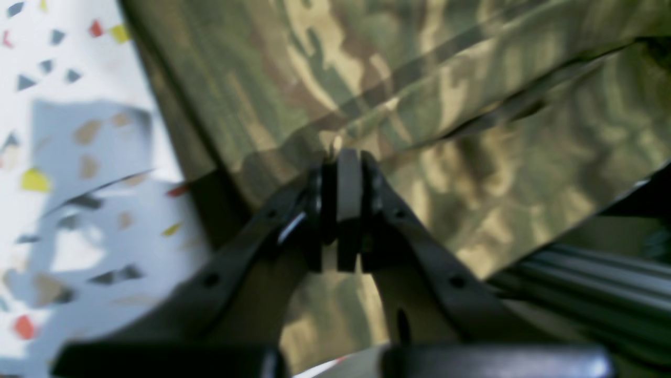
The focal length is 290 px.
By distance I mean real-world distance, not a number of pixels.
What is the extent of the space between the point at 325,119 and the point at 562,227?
189 millimetres

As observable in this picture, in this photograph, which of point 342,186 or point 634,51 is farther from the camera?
point 634,51

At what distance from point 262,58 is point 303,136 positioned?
0.045 meters

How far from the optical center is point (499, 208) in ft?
0.613

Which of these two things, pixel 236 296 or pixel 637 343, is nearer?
pixel 236 296

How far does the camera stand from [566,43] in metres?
0.207

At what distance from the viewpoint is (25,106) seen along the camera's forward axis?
0.391ft

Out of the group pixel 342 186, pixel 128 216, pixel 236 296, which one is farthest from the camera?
pixel 128 216

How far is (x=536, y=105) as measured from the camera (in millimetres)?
208

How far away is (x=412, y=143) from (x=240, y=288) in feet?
0.462

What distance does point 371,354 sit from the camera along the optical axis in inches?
6.59

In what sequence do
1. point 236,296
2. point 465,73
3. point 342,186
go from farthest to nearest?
point 465,73, point 342,186, point 236,296

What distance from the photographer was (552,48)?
20.3 cm

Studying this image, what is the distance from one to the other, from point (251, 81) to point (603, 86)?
27.3 cm

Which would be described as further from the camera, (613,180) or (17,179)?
(613,180)

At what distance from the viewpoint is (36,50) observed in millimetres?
120

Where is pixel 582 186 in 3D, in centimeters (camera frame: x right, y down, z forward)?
(18.4, -0.5, 21.4)

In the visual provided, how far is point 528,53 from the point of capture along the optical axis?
198 mm

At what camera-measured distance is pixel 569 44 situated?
208 millimetres

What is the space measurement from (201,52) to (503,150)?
0.178 metres

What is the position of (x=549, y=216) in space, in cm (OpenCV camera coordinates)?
(14.9, 1.7, 20.2)

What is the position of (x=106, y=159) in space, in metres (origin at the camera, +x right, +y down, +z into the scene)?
(-0.107, -0.015, 0.129)

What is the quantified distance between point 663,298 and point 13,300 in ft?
1.387
